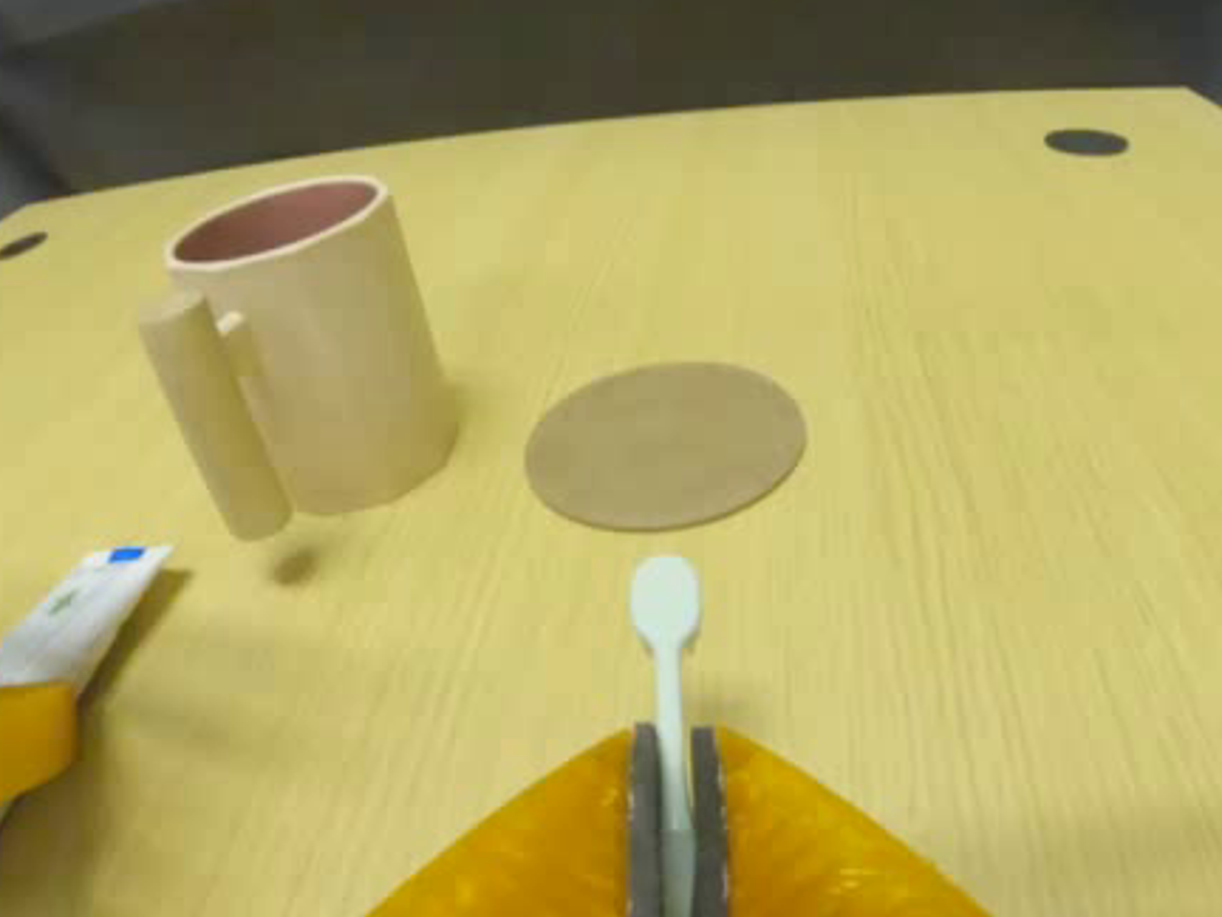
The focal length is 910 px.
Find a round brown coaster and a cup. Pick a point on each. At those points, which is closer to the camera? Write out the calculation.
Round brown coaster: at (674, 440), depth ≈ 28.6 cm
Cup: at (298, 369), depth ≈ 24.0 cm
Comparison: 24.0 < 28.6
Closer: cup
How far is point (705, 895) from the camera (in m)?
0.090
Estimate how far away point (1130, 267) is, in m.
0.357
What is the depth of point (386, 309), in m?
0.256
